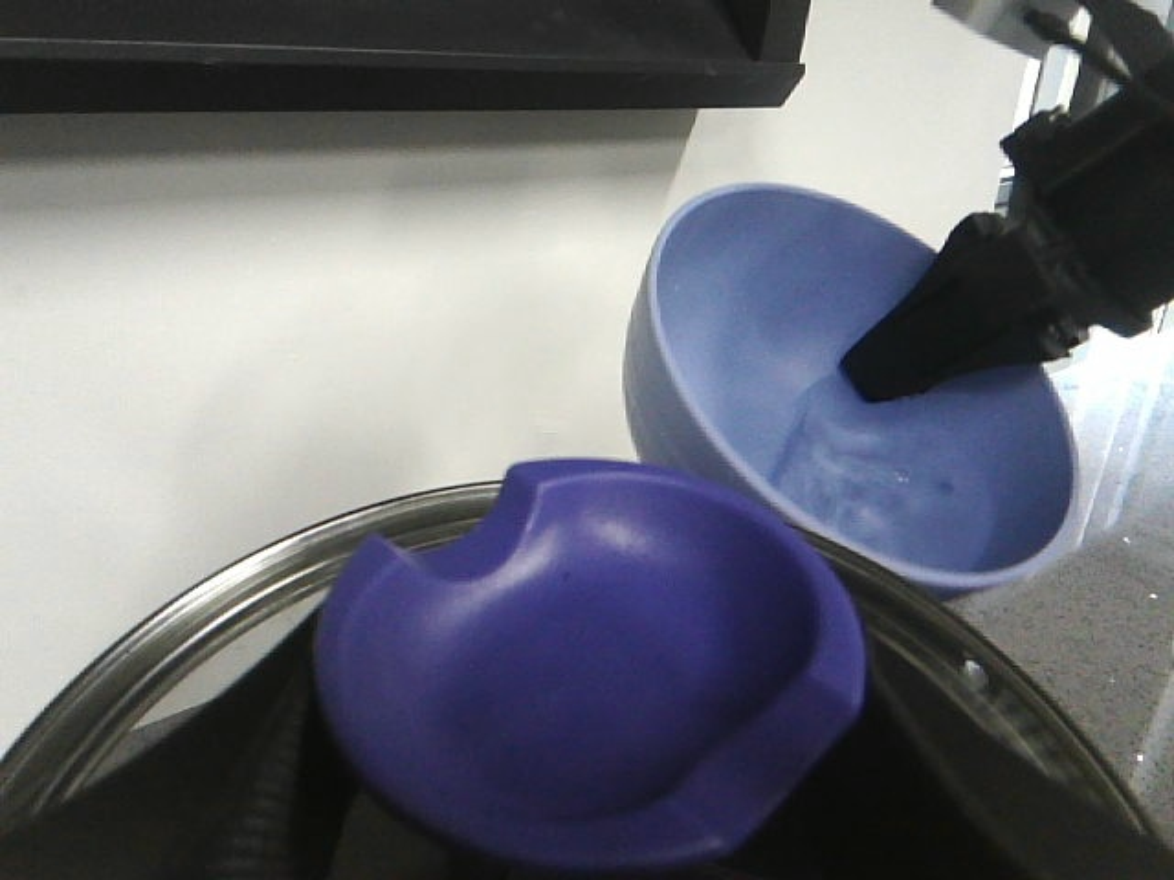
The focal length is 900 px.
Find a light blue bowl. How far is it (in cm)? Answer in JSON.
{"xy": [947, 484], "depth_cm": 31.7}
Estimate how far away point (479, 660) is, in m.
0.100
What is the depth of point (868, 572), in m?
0.186
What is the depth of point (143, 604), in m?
0.444
